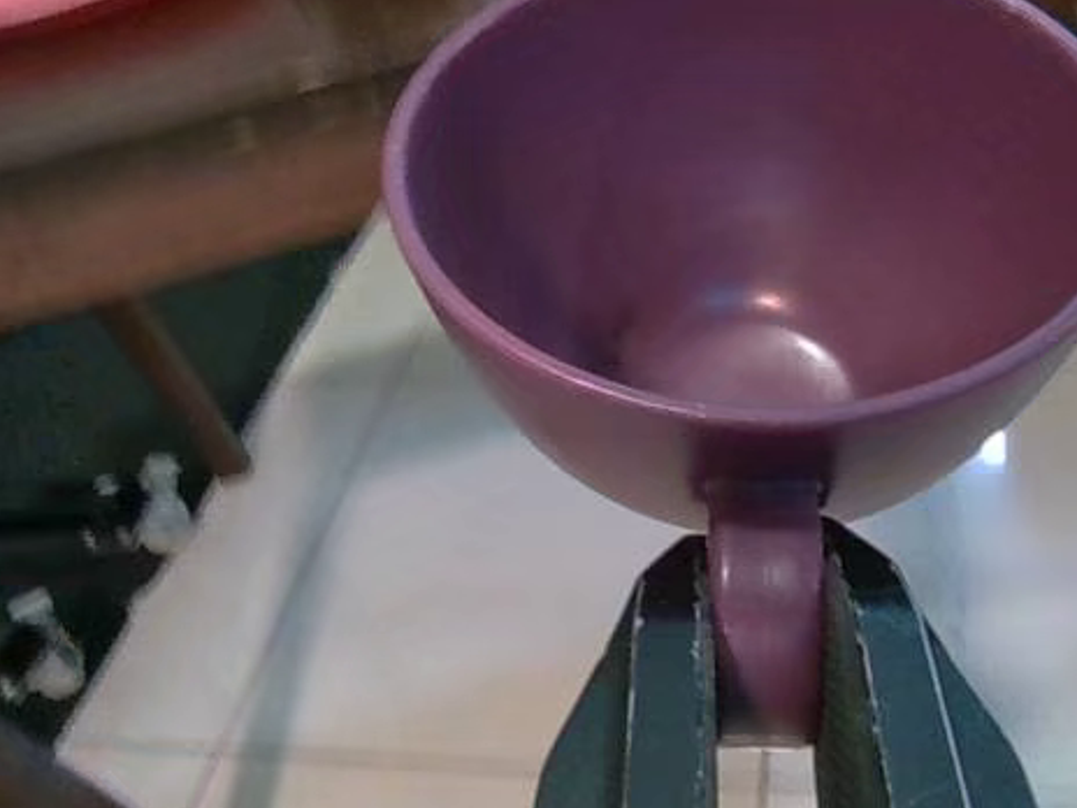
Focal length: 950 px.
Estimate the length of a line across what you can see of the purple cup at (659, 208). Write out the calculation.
True size ≈ 7.6 cm
Endpoints: (432, 55), (991, 431)
Size in pixels = √((991 - 432)² + (431 - 55)²) = 674 px
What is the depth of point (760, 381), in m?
0.162
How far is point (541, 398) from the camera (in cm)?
9.4
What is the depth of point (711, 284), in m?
0.170
